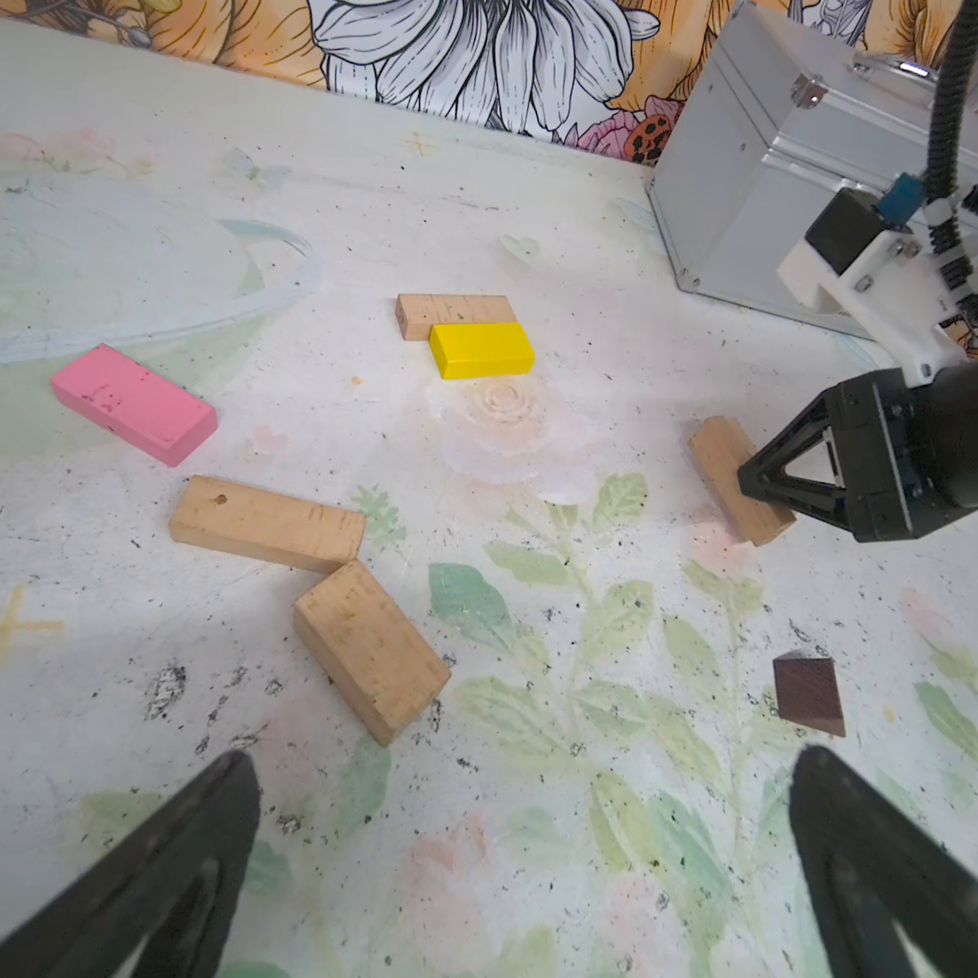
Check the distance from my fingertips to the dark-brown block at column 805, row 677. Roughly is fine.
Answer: 249 millimetres.
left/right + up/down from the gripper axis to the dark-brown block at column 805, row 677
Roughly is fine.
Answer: Right: 149 millimetres; down: 133 millimetres.
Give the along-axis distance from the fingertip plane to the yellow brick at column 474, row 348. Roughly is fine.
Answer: 273 millimetres.
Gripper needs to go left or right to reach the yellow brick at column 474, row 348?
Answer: Left.
